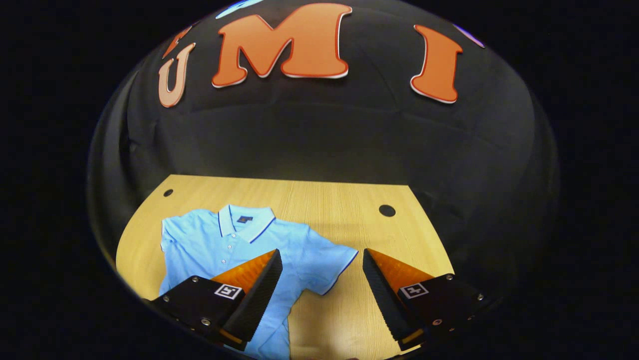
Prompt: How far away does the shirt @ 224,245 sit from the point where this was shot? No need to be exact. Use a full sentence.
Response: The distance between the lens and the shirt @ 224,245 is 29 centimeters.

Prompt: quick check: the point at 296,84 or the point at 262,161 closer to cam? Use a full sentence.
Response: Looking at the point at 296,84 and the point at 262,161, what sits nearer the lens is the point at 296,84.

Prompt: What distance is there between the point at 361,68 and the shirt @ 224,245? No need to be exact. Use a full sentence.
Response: The segment joining the point at 361,68 and the shirt @ 224,245 has a length of 55 centimeters.

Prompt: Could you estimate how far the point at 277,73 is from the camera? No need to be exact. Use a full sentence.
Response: Relative to the camera, the point at 277,73 sits at a depth of 28 centimeters.

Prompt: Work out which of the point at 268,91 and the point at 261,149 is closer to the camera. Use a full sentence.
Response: Of the point at 268,91 and the point at 261,149, the lower depth value goes to the point at 268,91.

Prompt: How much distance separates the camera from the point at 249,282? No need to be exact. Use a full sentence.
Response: Seen from the camera, the point at 249,282 lies at a depth of 8 centimeters.

